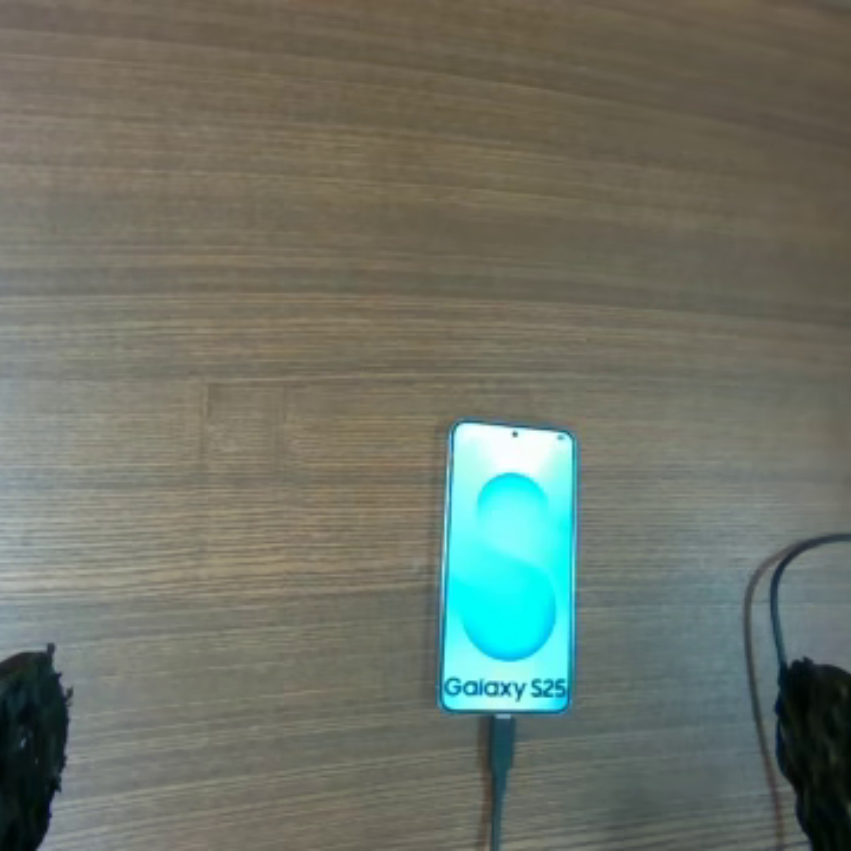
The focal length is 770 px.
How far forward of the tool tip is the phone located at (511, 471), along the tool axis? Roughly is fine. 28 cm
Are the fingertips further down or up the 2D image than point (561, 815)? Up
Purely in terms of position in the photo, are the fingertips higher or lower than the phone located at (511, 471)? Lower
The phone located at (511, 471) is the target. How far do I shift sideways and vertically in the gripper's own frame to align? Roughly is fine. Right 4 cm / down 13 cm
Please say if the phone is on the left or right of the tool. Right
